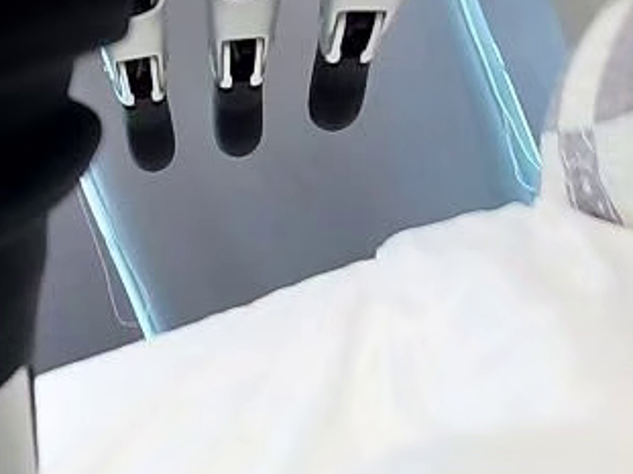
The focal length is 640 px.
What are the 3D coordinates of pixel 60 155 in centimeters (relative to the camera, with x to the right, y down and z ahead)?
(-2.5, -0.8, 6.1)

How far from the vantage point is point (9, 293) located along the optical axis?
0.209 ft

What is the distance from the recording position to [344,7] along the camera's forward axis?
0.16 meters

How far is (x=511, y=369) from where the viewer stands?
37.3 centimetres

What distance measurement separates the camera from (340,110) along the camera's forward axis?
0.626 feet

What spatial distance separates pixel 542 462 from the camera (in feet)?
0.88

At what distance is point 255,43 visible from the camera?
7.04 inches

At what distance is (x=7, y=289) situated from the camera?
63 millimetres

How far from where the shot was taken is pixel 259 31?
176mm

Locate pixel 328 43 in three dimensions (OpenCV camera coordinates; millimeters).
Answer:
(2, -49, 174)

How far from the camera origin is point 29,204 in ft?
0.19
